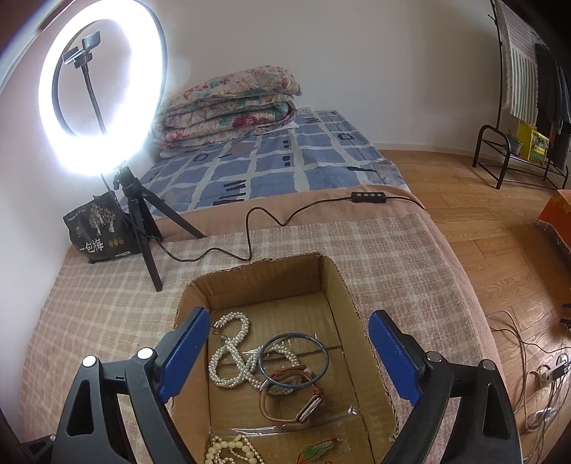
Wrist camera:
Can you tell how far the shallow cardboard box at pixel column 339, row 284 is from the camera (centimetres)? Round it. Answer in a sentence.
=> Relative to the camera, the shallow cardboard box at pixel column 339, row 284 sits at a depth of 22 centimetres.
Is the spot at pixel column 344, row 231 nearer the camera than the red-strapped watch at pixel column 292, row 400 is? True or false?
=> false
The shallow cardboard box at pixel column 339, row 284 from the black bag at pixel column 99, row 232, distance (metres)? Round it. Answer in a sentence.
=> The black bag at pixel column 99, row 232 lies at a distance from the shallow cardboard box at pixel column 339, row 284 of about 0.49 metres.
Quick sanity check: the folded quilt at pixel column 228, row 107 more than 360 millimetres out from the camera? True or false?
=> true
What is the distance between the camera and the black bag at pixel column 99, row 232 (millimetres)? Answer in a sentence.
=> The depth of the black bag at pixel column 99, row 232 is 355 millimetres.
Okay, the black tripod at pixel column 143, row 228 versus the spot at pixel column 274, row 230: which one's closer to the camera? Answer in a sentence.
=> Of the black tripod at pixel column 143, row 228 and the spot at pixel column 274, row 230, the shallower in depth is the black tripod at pixel column 143, row 228.
